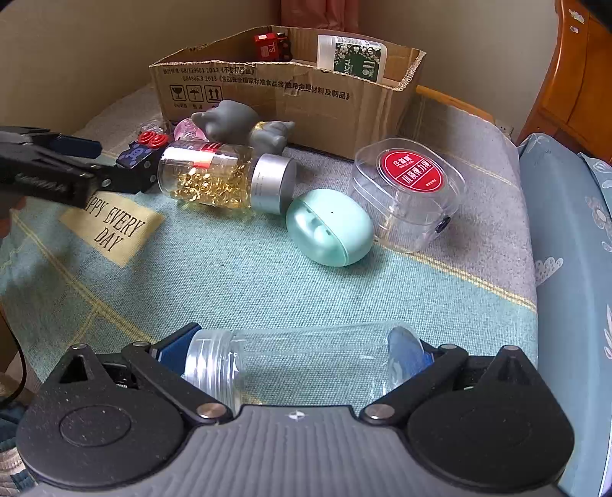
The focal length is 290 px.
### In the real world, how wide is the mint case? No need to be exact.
It measures about 2 inches.

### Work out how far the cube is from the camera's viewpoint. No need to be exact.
The depth is 8 inches.

